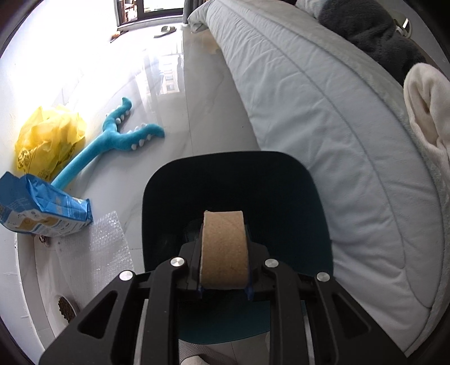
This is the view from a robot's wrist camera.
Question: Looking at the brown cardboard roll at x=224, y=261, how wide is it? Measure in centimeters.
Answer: about 2.1 centimeters

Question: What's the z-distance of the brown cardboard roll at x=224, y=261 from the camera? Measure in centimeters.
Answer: about 7.2 centimeters

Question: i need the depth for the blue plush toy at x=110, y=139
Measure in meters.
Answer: about 0.465 meters

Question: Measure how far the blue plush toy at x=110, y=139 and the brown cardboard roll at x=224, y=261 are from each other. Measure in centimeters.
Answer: about 57.3 centimeters

